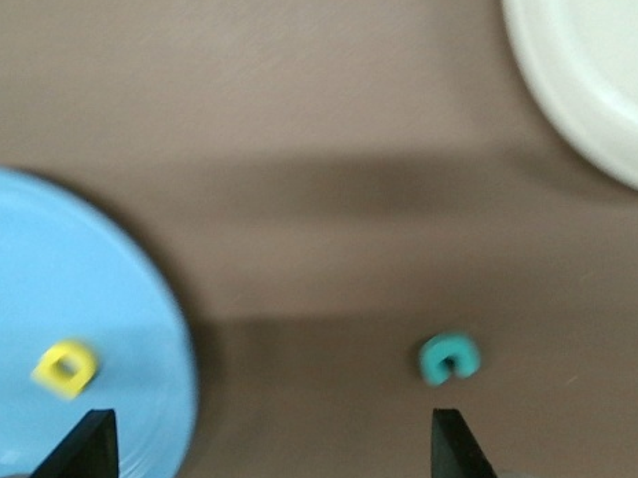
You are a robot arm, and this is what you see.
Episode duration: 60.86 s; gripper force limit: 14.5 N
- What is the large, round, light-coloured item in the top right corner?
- A white plate
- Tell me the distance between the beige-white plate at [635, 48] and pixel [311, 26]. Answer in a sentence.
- A straight line from the beige-white plate at [635, 48] to pixel [311, 26] would be 13.3 cm long.
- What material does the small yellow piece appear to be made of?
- Probably plastic or foam
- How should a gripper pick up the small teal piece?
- Pinch it gently by its sides
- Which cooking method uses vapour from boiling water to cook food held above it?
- Steaming
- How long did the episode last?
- 60.86 s
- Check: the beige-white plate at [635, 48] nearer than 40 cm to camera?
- Yes.
